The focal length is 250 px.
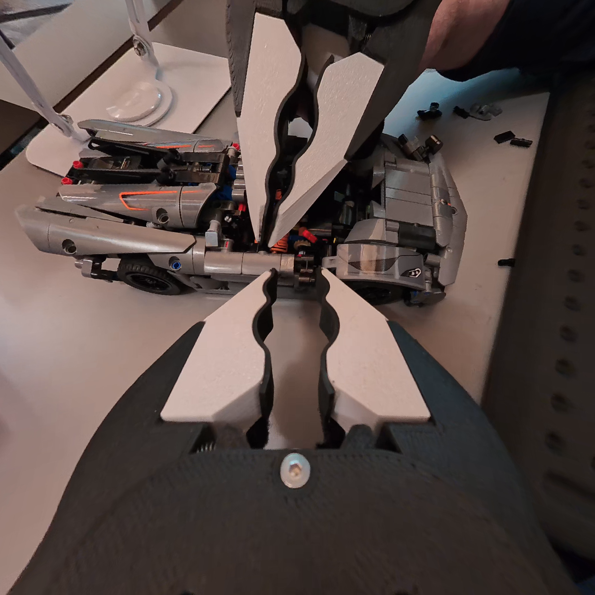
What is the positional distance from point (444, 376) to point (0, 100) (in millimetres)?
557

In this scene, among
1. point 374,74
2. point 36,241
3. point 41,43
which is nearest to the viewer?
point 374,74

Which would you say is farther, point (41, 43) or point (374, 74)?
point (41, 43)

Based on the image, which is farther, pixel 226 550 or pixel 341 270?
pixel 341 270

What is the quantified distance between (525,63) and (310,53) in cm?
23.9

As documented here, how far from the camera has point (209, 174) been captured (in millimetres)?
155

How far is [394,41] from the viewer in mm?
111

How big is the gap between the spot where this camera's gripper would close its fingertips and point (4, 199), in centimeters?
33.1

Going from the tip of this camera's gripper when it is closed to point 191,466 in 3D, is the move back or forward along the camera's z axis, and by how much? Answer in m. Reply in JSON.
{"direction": "back", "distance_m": 0.102}

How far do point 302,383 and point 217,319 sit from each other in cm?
10.2

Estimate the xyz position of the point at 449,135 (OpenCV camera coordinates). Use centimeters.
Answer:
(14.9, -15.9, 24.6)

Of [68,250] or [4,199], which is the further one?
[4,199]

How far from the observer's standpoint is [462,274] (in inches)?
7.69

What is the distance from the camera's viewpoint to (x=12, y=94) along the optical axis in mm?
320

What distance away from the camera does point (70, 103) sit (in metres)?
0.30

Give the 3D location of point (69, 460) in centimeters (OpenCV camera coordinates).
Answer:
(-15.4, 11.0, 16.9)

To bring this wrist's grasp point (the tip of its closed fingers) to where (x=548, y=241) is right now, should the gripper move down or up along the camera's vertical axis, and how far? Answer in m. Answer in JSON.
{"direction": "up", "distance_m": 0.025}

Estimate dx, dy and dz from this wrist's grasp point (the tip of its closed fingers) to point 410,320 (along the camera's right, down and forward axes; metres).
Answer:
(0.084, 0.032, 0.034)

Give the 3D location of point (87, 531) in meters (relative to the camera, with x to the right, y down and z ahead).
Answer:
(-0.037, 0.041, 0.044)

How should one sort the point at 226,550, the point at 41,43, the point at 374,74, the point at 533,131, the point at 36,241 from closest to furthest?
the point at 226,550 → the point at 374,74 → the point at 36,241 → the point at 533,131 → the point at 41,43

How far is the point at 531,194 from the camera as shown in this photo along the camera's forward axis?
0.683 ft

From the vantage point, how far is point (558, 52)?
219mm

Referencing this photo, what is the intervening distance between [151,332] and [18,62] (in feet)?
0.77

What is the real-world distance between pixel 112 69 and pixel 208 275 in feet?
1.17

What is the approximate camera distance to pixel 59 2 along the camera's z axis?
1913 millimetres

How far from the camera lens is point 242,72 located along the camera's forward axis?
0.12 m

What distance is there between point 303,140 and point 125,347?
0.686 ft
